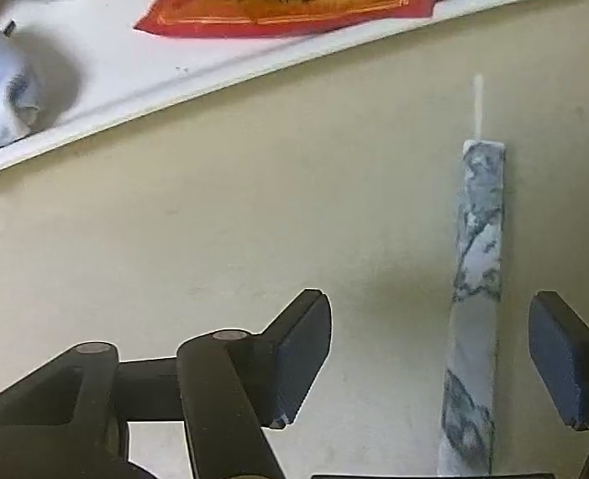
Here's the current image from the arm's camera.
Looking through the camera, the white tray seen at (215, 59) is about 260 millimetres away.
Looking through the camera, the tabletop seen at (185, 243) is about 228 millimetres away.
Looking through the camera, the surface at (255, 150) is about 242 millimetres away.
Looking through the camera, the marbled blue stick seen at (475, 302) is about 186 millimetres away.
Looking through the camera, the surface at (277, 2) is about 266 millimetres away.
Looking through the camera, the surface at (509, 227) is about 206 millimetres away.
